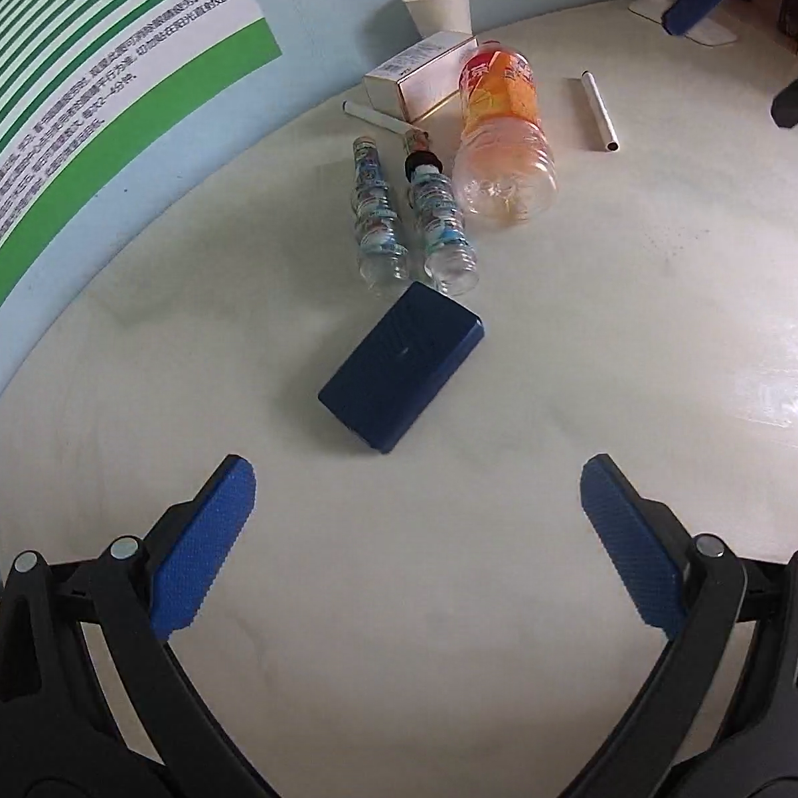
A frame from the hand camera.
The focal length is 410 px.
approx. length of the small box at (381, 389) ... 90 mm
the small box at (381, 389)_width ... 50 mm
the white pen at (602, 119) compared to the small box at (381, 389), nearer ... The small box
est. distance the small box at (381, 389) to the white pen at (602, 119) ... 303 mm
